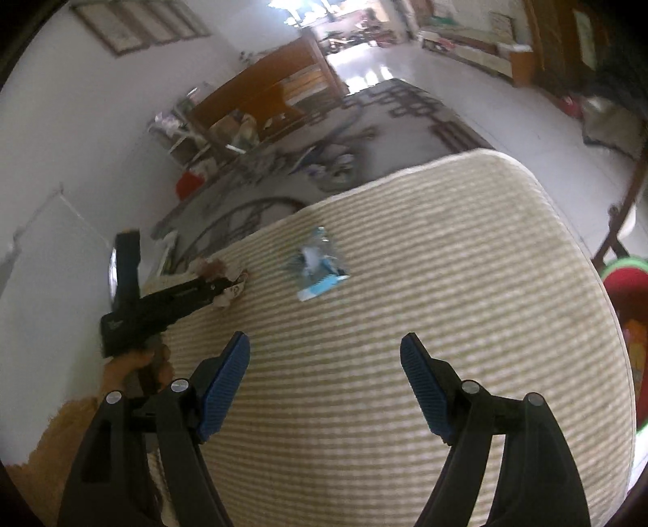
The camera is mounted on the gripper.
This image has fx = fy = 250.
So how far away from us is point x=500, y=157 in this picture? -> 21.9 cm
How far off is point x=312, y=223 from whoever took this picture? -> 31.0 cm
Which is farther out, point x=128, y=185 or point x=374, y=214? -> Point x=128, y=185
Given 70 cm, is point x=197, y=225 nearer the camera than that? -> Yes
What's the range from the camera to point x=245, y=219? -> 40.1 cm
